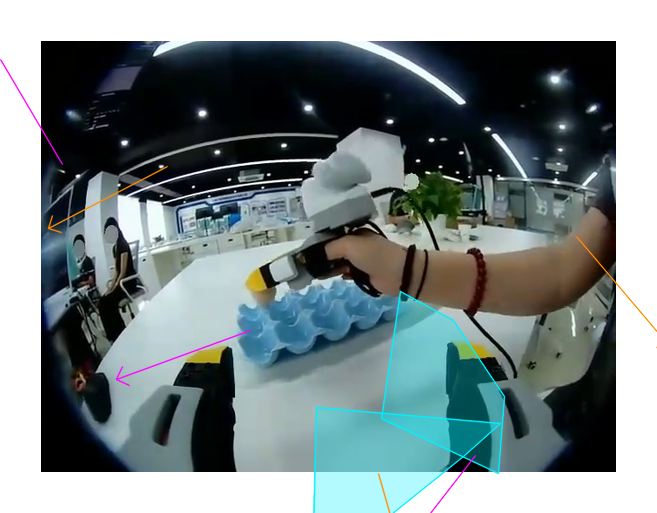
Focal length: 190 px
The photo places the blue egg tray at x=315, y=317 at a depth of 24.2 centimetres.
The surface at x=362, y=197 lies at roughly 18.0 centimetres from the camera.
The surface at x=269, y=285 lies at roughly 21.5 centimetres from the camera.
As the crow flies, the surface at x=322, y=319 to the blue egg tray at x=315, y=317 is 1.0 centimetres.
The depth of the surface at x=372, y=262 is 18.0 centimetres.
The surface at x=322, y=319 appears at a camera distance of 24.4 centimetres.
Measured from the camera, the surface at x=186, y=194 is 459.5 centimetres away.
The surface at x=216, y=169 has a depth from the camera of 431.5 centimetres.
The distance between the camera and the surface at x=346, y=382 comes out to 16.9 centimetres.
